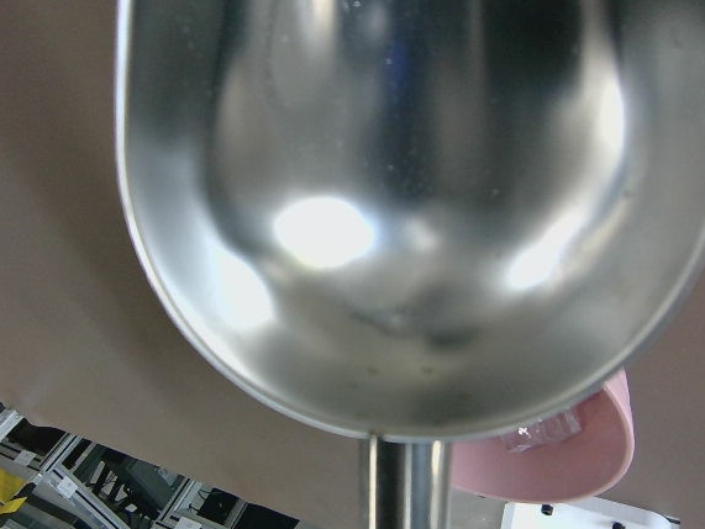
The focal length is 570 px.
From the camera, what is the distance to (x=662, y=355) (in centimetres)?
36.7

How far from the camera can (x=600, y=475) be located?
1.060ft

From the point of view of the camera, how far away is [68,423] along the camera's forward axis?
1156 mm

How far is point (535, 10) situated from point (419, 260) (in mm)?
49

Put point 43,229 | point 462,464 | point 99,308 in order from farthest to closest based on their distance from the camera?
1. point 99,308
2. point 43,229
3. point 462,464

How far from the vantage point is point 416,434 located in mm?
91

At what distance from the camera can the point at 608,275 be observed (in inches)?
3.99

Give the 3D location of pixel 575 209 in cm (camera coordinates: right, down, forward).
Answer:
(4.1, -1.0, 10.4)

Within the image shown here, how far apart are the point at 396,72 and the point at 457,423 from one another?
65 millimetres

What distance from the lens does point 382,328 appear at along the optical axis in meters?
0.11

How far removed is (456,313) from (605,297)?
0.03 metres

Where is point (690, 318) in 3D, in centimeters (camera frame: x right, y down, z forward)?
(19.9, 3.2, 33.8)

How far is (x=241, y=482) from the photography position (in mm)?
916

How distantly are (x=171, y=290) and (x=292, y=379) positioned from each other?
0.090ft

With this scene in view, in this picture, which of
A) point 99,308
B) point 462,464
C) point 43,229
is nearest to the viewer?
point 462,464

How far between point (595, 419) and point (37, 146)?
1.657 feet

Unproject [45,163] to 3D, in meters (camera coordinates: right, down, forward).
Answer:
(-0.286, -0.094, 0.528)

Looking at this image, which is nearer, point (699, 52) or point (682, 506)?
point (699, 52)

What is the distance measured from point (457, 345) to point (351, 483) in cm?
67.1

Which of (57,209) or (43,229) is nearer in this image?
(57,209)

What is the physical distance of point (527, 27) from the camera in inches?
4.02

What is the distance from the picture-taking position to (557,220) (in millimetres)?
105

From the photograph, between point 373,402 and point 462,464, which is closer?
point 373,402
